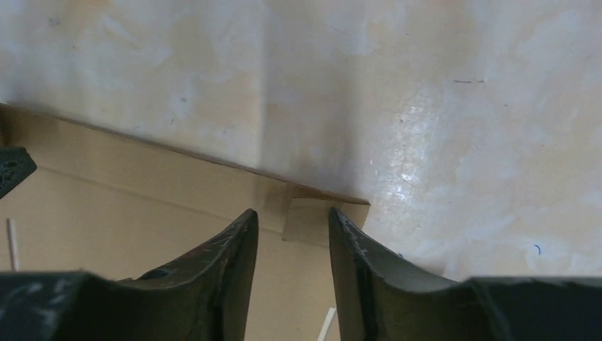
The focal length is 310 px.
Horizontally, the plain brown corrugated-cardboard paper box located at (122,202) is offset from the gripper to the left.
